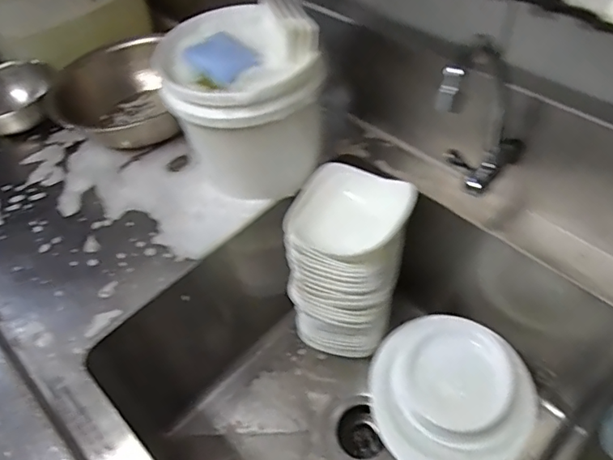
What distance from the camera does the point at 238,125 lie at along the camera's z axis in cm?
62.1

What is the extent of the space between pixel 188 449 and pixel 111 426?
0.294 m

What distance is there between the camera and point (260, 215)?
2.392 ft

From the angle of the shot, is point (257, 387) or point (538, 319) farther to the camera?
point (257, 387)

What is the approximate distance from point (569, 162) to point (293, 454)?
0.594 meters

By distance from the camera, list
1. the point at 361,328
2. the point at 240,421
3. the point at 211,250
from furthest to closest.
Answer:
1. the point at 240,421
2. the point at 361,328
3. the point at 211,250

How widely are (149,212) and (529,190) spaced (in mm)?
541

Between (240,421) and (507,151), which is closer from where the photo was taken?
(507,151)

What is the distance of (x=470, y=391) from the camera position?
2.269ft

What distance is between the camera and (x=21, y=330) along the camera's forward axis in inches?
25.30

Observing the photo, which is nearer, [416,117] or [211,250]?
[211,250]

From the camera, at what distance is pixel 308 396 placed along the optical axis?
903mm

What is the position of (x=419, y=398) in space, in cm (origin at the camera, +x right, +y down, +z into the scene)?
(15.9, 23.5, 70.7)

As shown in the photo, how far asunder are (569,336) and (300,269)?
418mm

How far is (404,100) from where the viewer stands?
2.842ft

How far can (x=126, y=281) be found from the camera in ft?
2.239

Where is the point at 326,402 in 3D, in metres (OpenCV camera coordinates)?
(0.037, 0.303, 0.905)

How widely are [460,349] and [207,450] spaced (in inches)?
16.92

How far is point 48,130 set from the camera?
0.867 m

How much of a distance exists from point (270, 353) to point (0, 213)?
19.03 inches

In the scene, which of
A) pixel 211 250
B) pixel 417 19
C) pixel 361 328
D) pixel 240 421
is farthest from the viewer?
pixel 417 19

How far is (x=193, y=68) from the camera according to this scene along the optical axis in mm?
717

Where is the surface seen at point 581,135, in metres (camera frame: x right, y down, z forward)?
(0.336, -0.116, 0.598)
